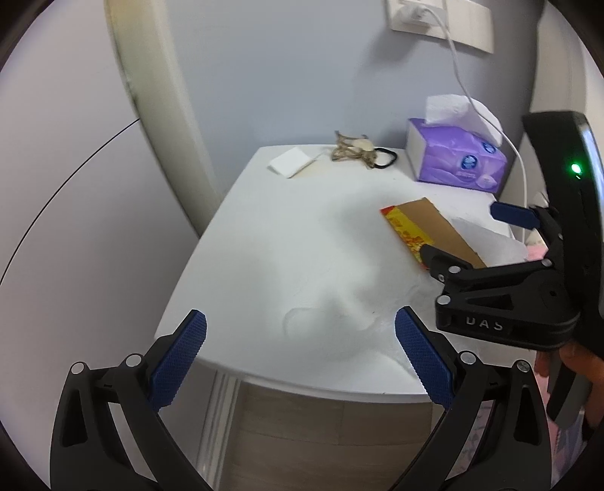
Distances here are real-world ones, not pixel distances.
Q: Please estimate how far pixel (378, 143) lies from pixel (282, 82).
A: about 177 mm
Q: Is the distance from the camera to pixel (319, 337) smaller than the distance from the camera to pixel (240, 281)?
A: yes
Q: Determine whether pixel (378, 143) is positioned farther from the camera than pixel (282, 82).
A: yes
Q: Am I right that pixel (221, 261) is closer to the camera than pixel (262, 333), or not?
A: no
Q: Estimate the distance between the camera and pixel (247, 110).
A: about 313 mm
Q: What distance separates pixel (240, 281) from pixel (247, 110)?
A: about 268 mm
